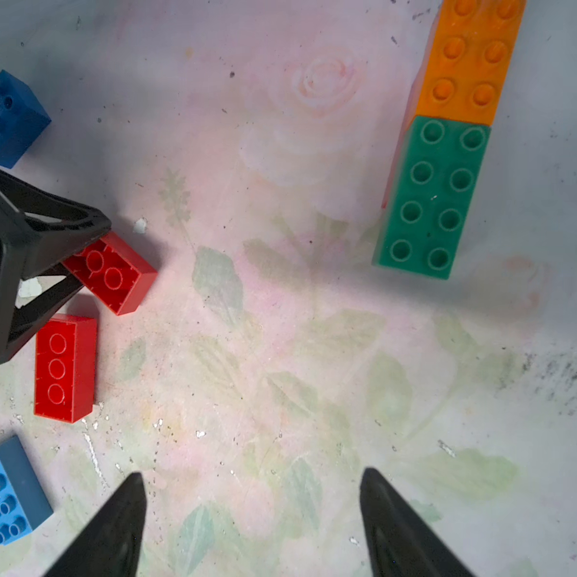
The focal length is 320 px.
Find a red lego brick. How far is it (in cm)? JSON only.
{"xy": [65, 339], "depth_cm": 21.5}
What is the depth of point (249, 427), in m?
0.213
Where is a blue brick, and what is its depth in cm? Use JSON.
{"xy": [7, 119], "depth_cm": 21.5}
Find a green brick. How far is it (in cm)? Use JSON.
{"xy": [443, 147], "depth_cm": 14.4}
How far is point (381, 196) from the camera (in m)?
0.188
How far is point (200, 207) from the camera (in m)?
0.212
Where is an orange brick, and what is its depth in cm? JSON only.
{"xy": [475, 29], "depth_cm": 13.9}
